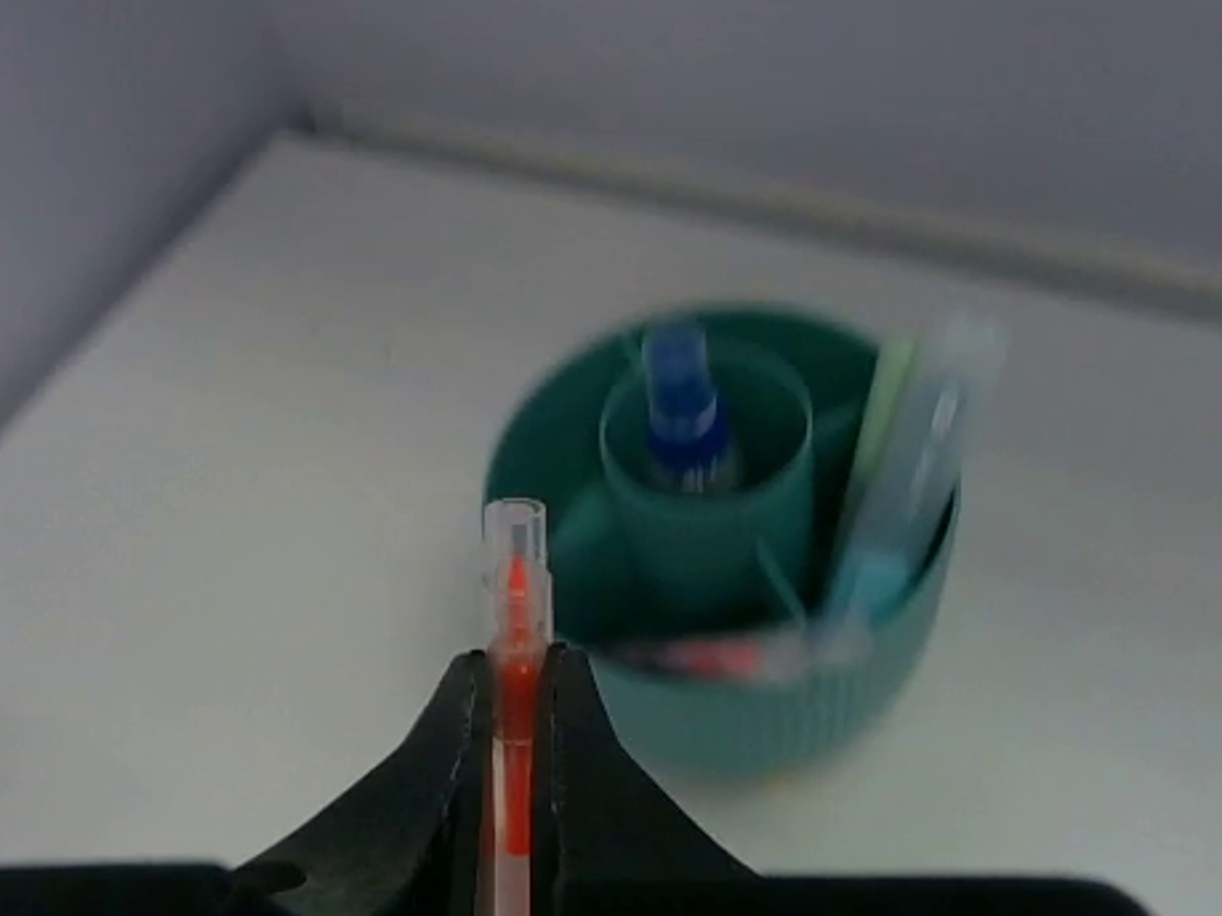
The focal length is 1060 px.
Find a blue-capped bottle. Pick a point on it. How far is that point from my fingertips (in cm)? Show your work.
Where the fingertips would meet: pixel (524, 678), depth ≈ 14.9 cm
Blue-capped bottle: pixel (696, 454), depth ≈ 30.5 cm
Forward = object depth - fingertip depth = 30.5 - 14.9 = 15.6 cm
Right of the fingertips ≈ 4.4 cm
Down from the fingertips ≈ -4.5 cm
Straight-line distance = sqrt(forward^2 + right^2 + down^2) = sqrt(15.6^2 + 4.4^2 + (-4.5)^2) = 16.8 cm
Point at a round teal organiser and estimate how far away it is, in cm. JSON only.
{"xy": [653, 563], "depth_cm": 33.3}
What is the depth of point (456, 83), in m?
0.611
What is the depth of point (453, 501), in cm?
44.2
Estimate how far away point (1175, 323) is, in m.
0.425
